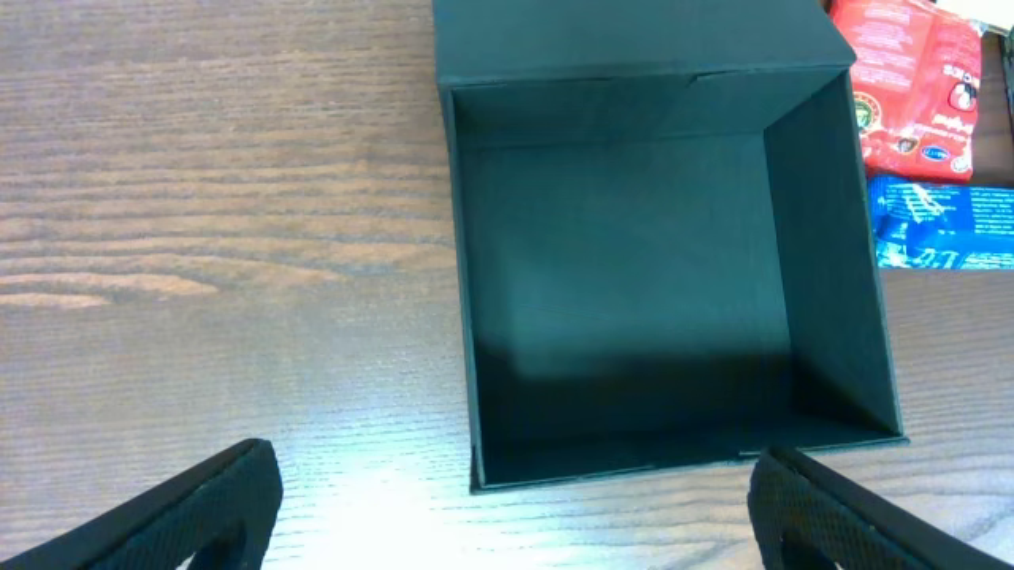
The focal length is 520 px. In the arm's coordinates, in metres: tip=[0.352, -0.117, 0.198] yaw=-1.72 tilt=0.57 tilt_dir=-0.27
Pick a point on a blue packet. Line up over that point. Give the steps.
Blue packet: pixel (941, 224)
Spot straight below the gripper: (481, 382)
Error right in the picture ≈ 0.255 m
Error up in the picture ≈ 0.090 m
Picture right, in the arm's axes = (cos(yaw), sin(yaw)) = (cos(-1.72), sin(-1.72)) = (-0.149, -0.989)
Picture up, in the arm's axes = (-sin(yaw), cos(yaw)) = (0.989, -0.149)
Move = error right · picture right + error up · picture up = 0.255 · (-0.149, -0.989) + 0.090 · (0.989, -0.149) = (0.051, -0.266) m
Goal = tip + move = (0.352, -0.117) + (0.051, -0.266) = (0.403, -0.383) m
Distance to move = √(0.051² + (-0.266)²) = 0.271 m
Lined up before moving (within 0.02 m)? 0.271 ≥ 0.02, so no
